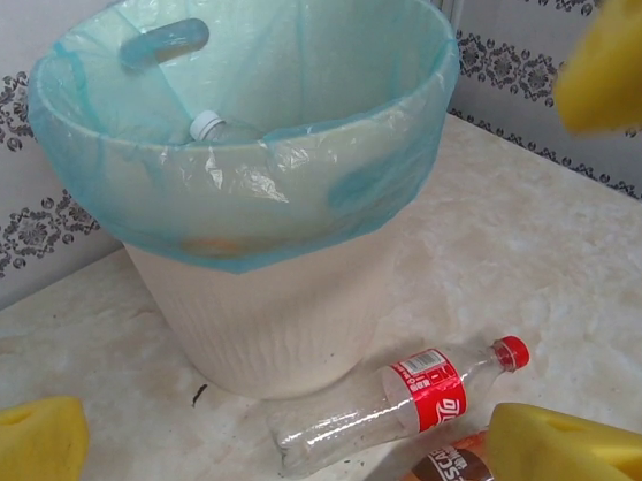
> To wedge a folded napkin into the gap between the white-capped bottle at (211,123) and the red-labelled bottle at (407,399), which side of the red-labelled bottle at (407,399) should it go against, from the camera's view: right or left?
left
> Scanning the image left to right, which of the red-labelled bottle at (407,399) or the white-capped bottle at (211,123) would the arm reach last?
the red-labelled bottle
> If you crop this photo a little at a time from the top edge, which of the white-capped bottle at (211,123) or the red-labelled bottle at (407,399) gets cut off first?
the white-capped bottle
> Scanning the photo from top to bottom, which of the red-labelled bottle at (407,399) or the white-capped bottle at (211,123) would you reach last?
the red-labelled bottle
